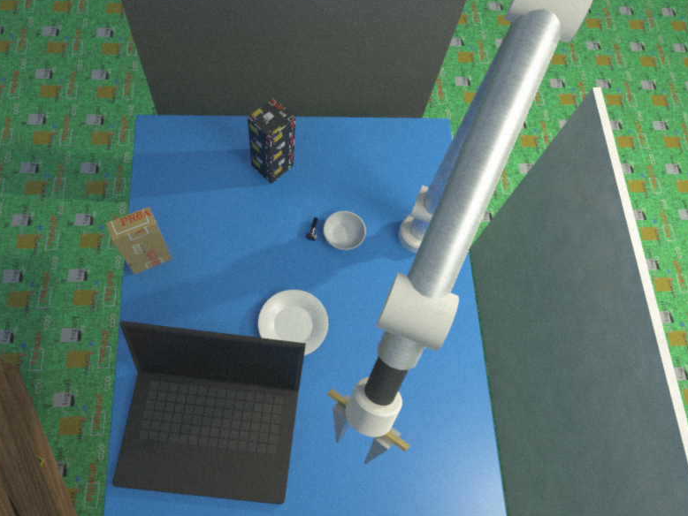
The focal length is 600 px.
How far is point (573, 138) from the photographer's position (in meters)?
1.537

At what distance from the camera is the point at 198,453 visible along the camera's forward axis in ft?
3.750

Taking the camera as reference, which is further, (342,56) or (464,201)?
(342,56)

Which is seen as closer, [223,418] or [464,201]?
[464,201]

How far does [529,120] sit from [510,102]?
2.122 metres

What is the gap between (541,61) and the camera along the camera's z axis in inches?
25.15

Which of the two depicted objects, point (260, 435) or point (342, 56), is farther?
point (342, 56)

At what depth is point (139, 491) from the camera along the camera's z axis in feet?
3.672

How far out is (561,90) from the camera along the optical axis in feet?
8.852

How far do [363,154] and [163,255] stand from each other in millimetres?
527

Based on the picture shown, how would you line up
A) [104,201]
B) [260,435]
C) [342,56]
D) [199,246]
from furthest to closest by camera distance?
[104,201] → [342,56] → [199,246] → [260,435]

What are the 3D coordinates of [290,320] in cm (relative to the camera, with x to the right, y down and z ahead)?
(-11.4, 13.3, 126.7)

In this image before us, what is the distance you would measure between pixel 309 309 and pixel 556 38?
2.575 feet

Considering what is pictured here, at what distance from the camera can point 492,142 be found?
2.115 feet

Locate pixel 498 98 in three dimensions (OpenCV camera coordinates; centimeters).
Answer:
(16.7, -17.2, 64.3)

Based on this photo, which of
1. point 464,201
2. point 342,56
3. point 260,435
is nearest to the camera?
point 464,201

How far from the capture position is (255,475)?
1.139 meters

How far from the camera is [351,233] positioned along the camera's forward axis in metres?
1.357

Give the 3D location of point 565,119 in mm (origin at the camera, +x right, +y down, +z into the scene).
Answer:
(981, -613, 2640)

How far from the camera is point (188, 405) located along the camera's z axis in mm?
1173

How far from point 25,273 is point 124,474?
1.306m

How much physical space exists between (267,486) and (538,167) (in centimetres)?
117.2

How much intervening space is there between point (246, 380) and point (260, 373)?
0.049 metres
